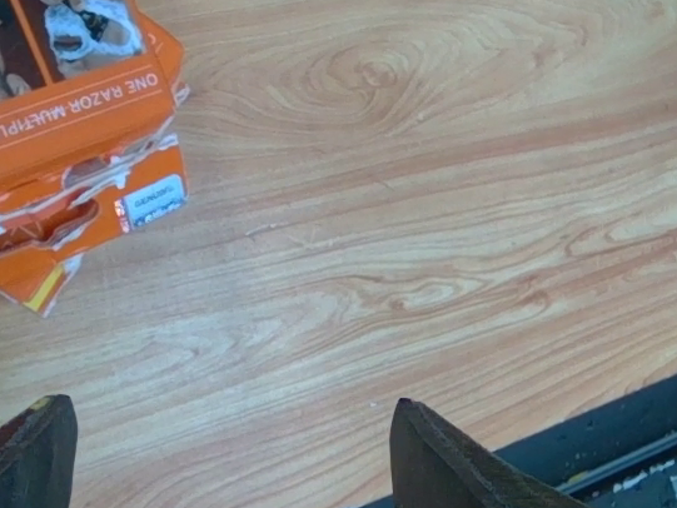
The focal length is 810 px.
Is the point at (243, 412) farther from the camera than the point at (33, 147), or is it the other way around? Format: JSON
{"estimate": "point at (243, 412)"}

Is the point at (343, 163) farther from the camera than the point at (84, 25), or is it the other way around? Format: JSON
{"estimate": "point at (343, 163)"}

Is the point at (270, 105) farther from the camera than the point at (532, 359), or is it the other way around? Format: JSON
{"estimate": "point at (532, 359)"}

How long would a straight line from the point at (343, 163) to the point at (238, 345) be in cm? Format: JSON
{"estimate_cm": 8.3}

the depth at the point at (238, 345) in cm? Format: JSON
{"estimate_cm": 30.1}

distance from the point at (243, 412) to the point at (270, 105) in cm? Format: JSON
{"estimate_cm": 11.6}

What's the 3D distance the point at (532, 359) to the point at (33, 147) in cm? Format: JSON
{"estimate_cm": 23.9}

